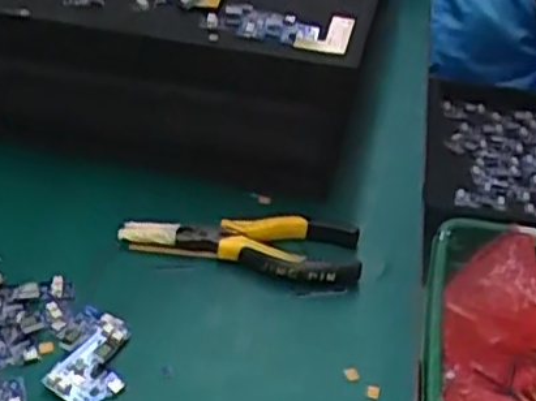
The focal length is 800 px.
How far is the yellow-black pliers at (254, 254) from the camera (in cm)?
55.1
